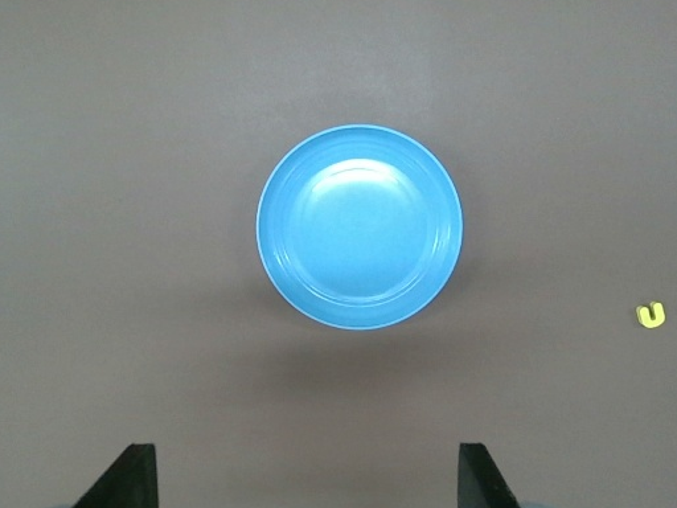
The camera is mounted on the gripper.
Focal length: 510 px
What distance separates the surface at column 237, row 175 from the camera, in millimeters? About 510 mm
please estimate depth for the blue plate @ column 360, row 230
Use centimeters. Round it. About 51 cm
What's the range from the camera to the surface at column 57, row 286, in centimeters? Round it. About 53 cm
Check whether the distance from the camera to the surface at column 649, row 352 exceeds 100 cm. No
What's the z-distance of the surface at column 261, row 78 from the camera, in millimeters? About 496 mm
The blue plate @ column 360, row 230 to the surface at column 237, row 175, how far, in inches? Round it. About 5 in
